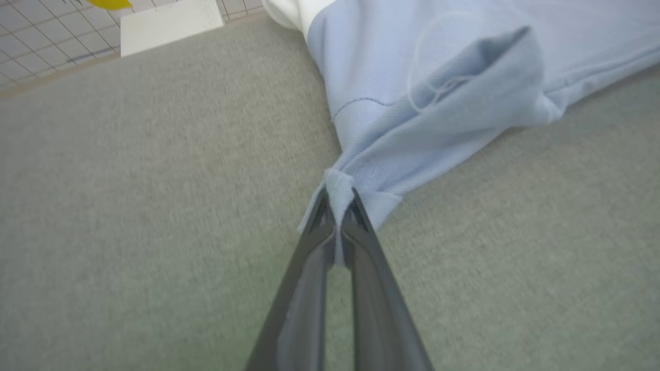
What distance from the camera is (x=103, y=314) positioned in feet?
0.377

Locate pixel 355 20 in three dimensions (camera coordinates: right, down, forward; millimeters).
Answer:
(17, -107, 170)

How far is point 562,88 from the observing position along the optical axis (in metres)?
0.154

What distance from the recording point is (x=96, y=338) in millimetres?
111

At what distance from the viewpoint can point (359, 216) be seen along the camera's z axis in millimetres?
87

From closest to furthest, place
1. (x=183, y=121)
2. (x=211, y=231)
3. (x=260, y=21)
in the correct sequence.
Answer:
(x=211, y=231) < (x=183, y=121) < (x=260, y=21)

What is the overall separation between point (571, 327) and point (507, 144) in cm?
9.4

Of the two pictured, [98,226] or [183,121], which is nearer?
[98,226]

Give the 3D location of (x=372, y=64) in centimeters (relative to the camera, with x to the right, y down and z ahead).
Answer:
(2.5, -6.7, 15.1)

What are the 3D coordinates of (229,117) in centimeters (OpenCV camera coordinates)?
(-6.4, -3.8, 15.9)

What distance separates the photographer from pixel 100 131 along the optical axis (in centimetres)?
16.2

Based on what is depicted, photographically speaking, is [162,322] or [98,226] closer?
[162,322]

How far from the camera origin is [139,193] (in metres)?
0.140

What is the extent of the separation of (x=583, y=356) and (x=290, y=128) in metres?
0.183

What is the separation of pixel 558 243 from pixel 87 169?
0.267 m

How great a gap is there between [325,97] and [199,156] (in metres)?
0.085

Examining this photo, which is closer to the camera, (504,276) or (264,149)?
(504,276)

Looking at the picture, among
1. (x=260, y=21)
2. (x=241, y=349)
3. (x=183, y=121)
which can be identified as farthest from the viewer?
(x=260, y=21)

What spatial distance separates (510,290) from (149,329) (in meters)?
0.168

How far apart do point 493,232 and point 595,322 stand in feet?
0.193

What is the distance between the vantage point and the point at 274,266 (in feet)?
0.393

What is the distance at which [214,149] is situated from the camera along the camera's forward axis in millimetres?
149

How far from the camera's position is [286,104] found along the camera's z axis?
162mm
